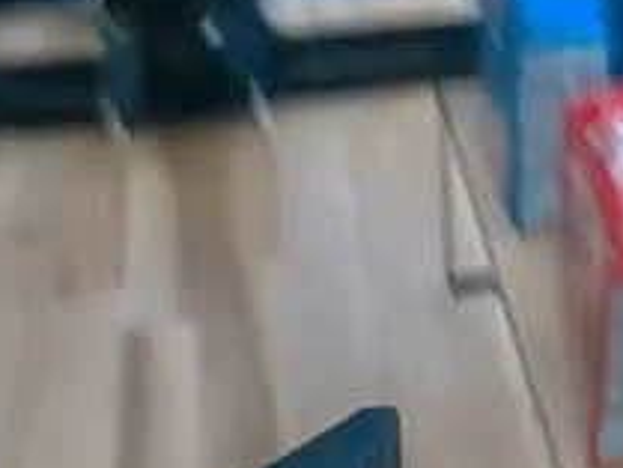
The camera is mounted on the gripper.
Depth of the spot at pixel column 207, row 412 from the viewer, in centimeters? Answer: 58.2 centimeters
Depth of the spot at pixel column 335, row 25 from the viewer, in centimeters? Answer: 85.3 centimeters
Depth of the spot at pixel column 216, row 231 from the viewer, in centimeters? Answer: 69.8 centimeters
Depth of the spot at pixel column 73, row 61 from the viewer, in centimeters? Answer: 84.0 centimeters
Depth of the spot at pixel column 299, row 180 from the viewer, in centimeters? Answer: 73.0 centimeters
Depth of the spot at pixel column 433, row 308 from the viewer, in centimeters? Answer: 61.9 centimeters
